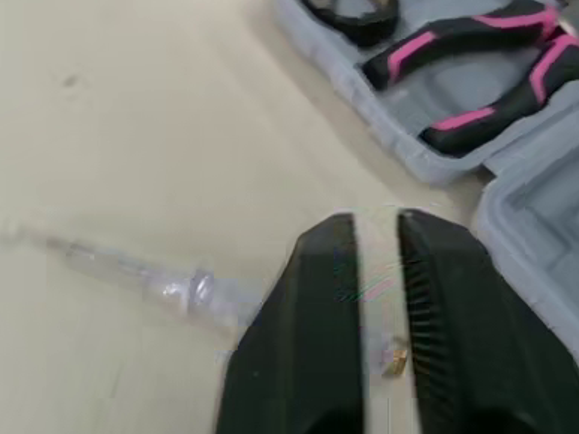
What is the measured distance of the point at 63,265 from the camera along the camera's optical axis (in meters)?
0.19

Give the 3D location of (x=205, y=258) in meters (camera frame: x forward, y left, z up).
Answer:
(0.197, 0.027, -0.014)

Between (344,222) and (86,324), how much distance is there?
0.386 feet

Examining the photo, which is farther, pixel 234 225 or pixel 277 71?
pixel 277 71

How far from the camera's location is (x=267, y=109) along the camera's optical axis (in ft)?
0.75

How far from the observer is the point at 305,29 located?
0.759 feet

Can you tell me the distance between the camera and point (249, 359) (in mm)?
70

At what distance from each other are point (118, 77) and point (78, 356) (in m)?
0.11

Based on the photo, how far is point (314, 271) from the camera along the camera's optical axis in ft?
0.25

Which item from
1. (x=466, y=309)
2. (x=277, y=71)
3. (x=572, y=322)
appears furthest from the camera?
(x=277, y=71)

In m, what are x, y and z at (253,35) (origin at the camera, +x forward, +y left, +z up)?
(0.247, 0.015, 0.077)

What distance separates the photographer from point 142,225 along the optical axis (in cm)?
20.0

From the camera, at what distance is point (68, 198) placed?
20.1 centimetres

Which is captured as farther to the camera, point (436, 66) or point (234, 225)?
point (436, 66)

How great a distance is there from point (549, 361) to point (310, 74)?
7.63 inches

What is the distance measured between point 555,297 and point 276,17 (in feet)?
0.53

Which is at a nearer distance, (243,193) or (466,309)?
(466,309)

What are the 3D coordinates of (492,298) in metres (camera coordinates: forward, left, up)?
(0.070, -0.025, -0.010)

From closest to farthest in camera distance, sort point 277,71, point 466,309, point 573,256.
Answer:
point 466,309 → point 573,256 → point 277,71

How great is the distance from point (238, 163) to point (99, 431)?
0.321 feet

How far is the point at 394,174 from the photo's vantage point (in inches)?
8.74

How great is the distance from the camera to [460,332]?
6.6 cm

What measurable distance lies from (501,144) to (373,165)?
5.0 centimetres
